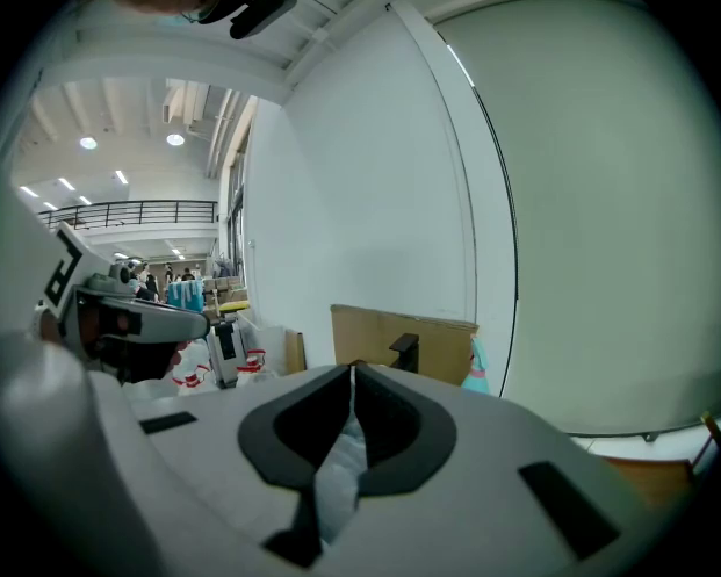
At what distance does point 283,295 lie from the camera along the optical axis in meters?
1.204

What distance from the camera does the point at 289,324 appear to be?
3.939 feet

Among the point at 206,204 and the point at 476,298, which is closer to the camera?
the point at 476,298

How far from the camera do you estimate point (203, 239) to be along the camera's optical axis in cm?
449.2

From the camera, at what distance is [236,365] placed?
1.056 m

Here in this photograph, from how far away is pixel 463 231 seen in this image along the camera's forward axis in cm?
41.7

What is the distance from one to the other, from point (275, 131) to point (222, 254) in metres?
3.963

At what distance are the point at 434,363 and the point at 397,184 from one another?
587mm

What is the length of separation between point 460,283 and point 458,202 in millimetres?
224

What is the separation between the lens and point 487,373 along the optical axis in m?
0.392

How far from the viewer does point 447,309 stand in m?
0.476

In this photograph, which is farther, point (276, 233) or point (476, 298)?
point (276, 233)

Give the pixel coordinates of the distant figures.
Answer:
(178, 274)

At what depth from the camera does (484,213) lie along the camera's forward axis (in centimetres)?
36.2

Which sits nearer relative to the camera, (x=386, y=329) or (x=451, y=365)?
(x=451, y=365)

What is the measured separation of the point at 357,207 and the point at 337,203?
12.5cm

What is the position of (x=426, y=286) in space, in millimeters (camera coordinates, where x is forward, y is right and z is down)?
(512, 200, -6)

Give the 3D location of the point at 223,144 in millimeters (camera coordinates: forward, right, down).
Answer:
(3078, -3636, -3789)

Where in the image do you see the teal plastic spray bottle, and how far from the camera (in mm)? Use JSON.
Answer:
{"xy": [475, 368], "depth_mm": 305}
